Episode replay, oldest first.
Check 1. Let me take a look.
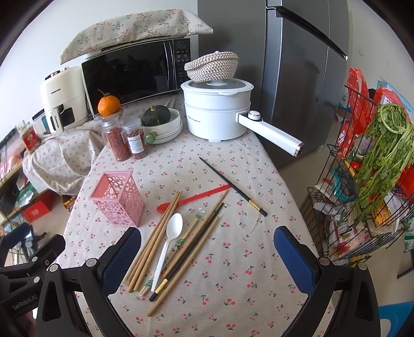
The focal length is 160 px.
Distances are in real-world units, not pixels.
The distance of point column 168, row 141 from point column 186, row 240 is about 13.9 in.
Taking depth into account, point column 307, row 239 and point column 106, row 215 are 16.4 in apart.
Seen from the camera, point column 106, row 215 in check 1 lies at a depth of 10.8 in.
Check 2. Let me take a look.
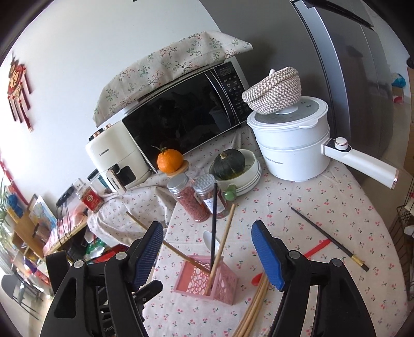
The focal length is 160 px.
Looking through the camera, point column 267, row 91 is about 12.1 in away.
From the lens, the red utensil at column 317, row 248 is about 9.7 in away.
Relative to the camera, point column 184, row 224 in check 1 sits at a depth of 12.3 in.
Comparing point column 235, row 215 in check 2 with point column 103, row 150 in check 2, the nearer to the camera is point column 235, row 215 in check 2.
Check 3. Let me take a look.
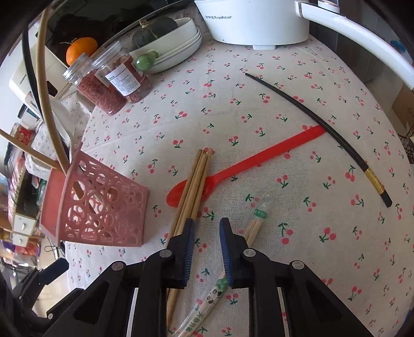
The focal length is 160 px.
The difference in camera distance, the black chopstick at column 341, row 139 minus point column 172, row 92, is -4.0 in.
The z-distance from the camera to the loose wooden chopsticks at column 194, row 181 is 5.7 in.
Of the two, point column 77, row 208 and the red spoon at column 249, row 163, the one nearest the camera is point column 77, row 208.
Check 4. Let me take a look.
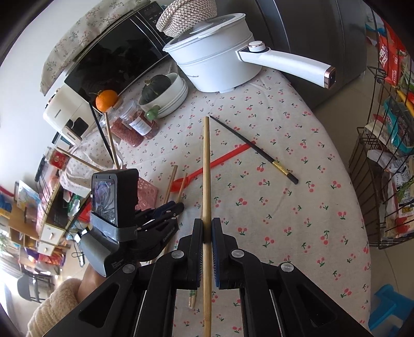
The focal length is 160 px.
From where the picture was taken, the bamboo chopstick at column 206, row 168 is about 5.6 in away.
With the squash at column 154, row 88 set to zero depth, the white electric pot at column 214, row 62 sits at -3.9 in.
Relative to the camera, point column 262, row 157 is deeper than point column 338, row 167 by 2.9 in.
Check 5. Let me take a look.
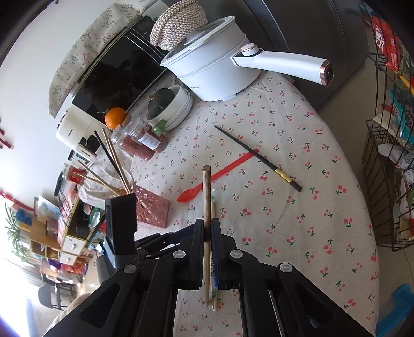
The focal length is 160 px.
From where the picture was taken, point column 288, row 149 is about 9.3 in away.
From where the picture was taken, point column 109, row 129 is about 25.4 in away.
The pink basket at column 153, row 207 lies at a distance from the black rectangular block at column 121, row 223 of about 7.2 in.
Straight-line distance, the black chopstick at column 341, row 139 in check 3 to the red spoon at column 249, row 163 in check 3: 4.2 in.
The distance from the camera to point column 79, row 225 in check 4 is 37.2 in.
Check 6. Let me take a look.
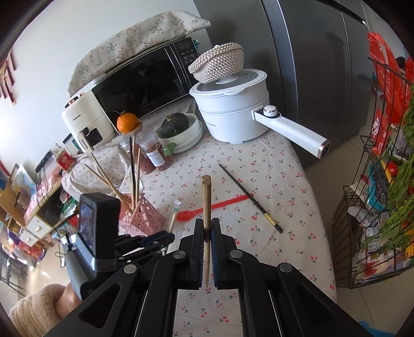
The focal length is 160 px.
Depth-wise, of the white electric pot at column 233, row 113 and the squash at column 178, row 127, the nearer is the white electric pot.
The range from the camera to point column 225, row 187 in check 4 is 10.4 in.
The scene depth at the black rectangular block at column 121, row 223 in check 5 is 5.4 in.
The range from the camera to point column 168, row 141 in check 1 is 20.5 in.
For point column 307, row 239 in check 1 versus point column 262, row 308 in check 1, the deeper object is point column 307, row 239 in check 1.
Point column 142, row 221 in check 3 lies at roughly 6.3 in from the camera.
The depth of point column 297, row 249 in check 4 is 6.8 in.
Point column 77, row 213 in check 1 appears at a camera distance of 12.6 in.
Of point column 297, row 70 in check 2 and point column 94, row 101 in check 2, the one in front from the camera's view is point column 297, row 70 in check 2.
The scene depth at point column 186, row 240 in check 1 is 11.4 in.
